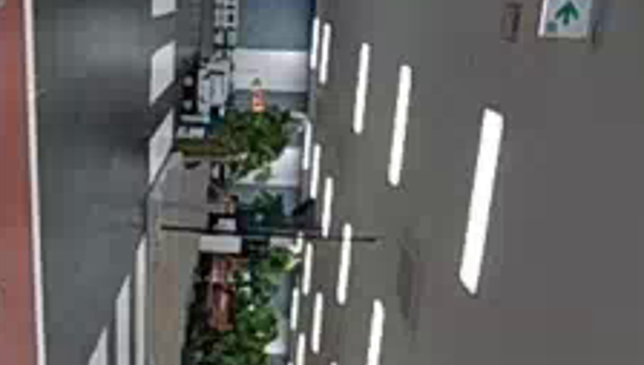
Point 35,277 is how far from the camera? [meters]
3.1
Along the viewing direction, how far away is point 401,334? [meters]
6.4
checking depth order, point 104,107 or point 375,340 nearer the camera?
point 104,107
